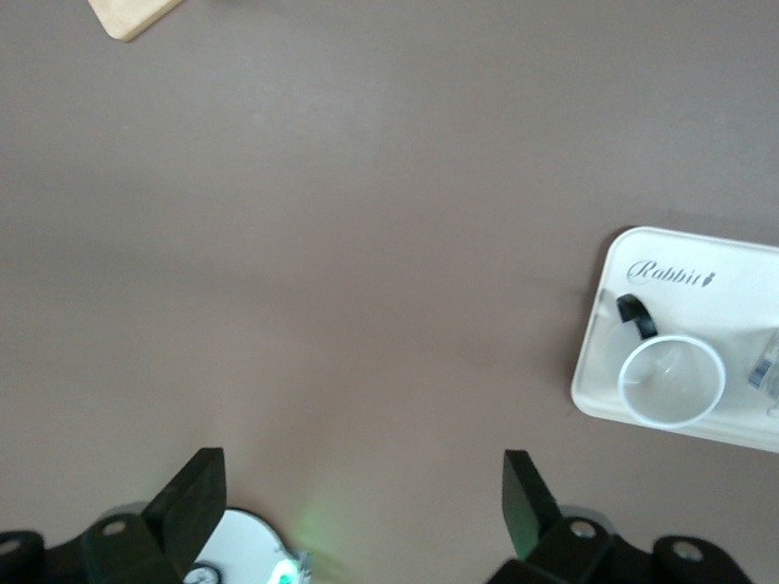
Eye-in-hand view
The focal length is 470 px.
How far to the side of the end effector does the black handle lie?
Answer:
9.6 inches right
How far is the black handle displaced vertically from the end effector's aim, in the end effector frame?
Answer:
0.9 inches up
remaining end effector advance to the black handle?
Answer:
~11.5 inches
